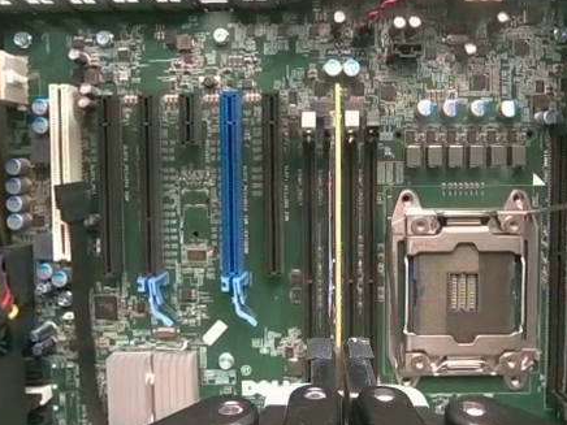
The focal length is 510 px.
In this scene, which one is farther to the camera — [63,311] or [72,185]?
[63,311]

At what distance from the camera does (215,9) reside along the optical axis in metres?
0.255

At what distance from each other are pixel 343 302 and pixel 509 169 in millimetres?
107

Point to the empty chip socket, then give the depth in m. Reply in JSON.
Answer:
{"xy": [464, 283], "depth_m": 0.256}

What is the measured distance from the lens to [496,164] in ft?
0.807

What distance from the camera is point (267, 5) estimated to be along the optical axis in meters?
0.248

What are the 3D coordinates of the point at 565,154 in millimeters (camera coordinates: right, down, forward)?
(141, -29, 247)

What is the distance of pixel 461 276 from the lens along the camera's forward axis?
25.6 cm

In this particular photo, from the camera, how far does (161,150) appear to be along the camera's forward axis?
261 mm

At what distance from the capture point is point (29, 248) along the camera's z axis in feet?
0.868

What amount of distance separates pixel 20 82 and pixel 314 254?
0.165 metres

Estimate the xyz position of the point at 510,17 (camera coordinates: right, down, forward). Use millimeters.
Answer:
(113, -98, 245)

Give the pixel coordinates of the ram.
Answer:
(338,220)

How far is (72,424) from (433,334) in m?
0.193

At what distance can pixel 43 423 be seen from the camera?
0.272 m

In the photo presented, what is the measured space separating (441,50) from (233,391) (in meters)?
0.204

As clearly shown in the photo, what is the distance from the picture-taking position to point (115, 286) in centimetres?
26.9
